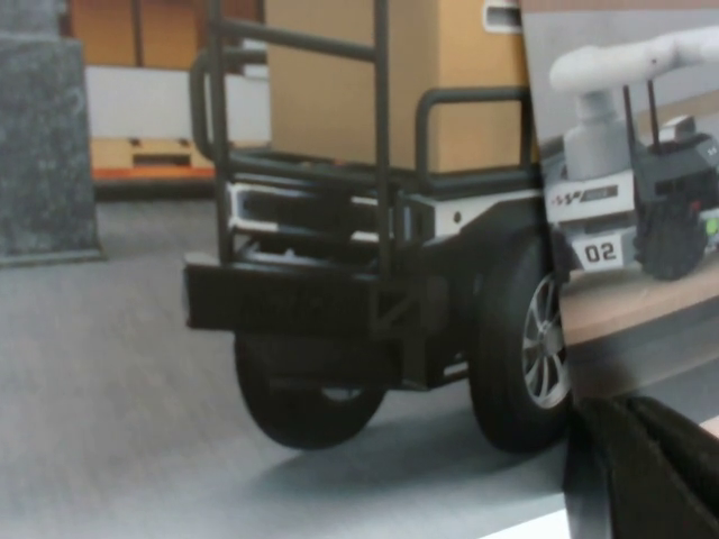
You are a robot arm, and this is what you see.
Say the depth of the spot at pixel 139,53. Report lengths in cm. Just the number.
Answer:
9.0
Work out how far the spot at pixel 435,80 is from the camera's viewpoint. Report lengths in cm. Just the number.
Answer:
11.1
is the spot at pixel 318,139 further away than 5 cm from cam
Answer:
yes
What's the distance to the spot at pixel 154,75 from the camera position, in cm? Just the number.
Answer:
9.1
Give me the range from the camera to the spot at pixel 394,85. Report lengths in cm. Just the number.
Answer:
10.7
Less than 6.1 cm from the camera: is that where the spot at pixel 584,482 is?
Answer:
no
